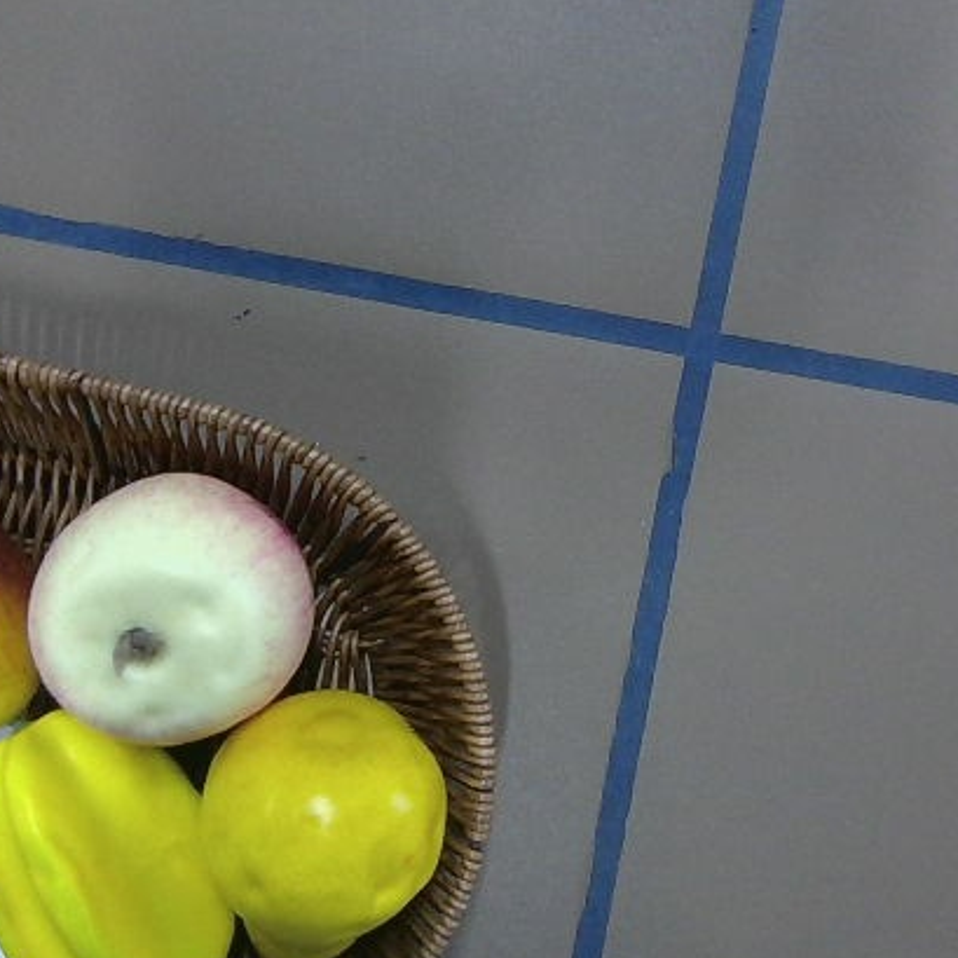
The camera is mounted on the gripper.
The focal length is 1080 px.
### If this image were projected onto a see-through screen, is the yellow lemon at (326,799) on the right or left for viewers behind the screen?
right

### Which side of the yellow lemon would you tap to send it toward the middle of the picture, left or right?
left

### Suppose the wicker basket at (29,436) gets nudged to the left in the picture; would it end up more centred?
no

